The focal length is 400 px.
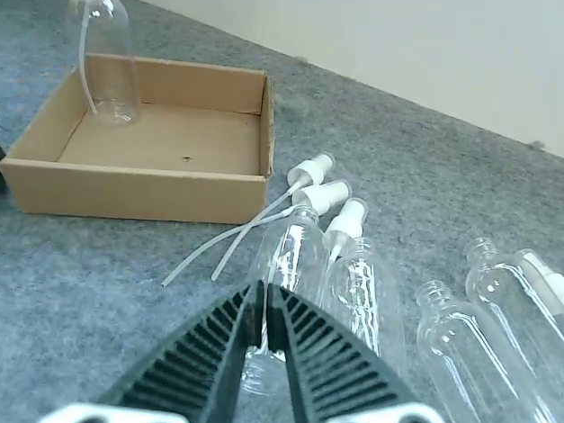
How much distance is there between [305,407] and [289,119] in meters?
0.325

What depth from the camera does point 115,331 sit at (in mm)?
209

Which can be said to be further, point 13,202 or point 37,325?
point 13,202

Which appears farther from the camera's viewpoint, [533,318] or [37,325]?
[533,318]

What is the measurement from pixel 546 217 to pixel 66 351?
0.344m

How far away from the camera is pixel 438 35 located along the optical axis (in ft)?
1.286

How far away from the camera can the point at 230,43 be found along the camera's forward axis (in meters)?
0.487

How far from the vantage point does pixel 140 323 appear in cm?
21.3

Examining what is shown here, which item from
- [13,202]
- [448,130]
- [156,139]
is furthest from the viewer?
[448,130]

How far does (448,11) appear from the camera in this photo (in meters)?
0.377

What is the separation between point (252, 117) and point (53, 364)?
247mm

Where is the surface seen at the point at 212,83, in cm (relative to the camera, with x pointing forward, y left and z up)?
(35.0, 5.9, 11.0)

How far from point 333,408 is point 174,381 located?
3.3 cm

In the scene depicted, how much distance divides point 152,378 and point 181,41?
0.459m

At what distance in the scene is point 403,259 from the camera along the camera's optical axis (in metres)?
0.268

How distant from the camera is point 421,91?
427 mm

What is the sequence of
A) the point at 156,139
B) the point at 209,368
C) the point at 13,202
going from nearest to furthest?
the point at 209,368 → the point at 13,202 → the point at 156,139

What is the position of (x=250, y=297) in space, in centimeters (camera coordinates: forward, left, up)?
(12.5, 1.0, -2.7)

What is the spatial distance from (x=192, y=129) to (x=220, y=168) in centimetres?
5.7

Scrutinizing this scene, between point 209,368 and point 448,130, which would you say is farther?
point 448,130

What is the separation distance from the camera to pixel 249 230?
0.884 feet

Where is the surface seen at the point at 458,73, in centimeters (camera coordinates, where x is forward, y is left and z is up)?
(40.1, -17.6, 13.8)

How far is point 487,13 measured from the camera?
1.187 feet
